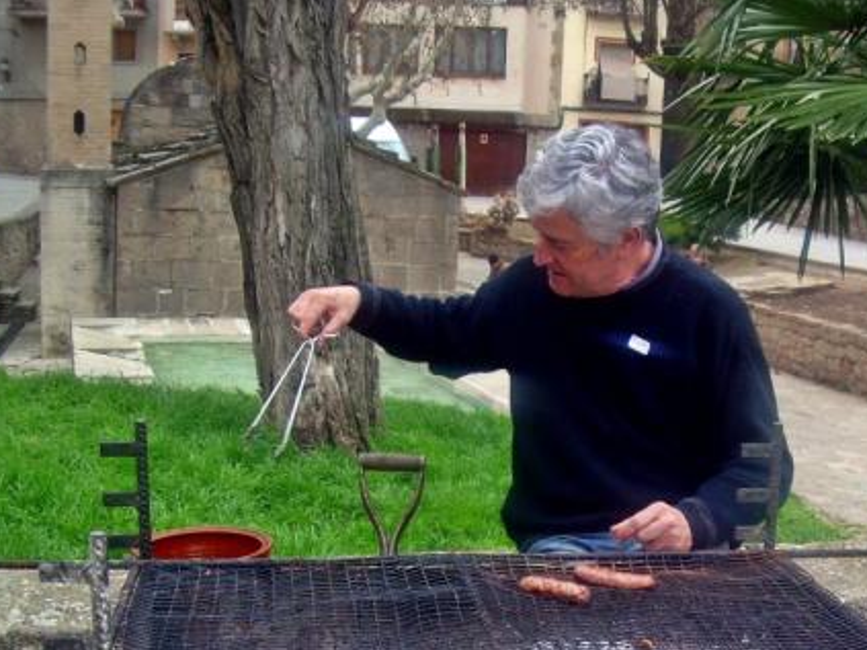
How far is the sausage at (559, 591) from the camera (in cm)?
272.9
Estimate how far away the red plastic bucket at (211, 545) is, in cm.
392.4
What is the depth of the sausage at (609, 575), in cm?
278.3
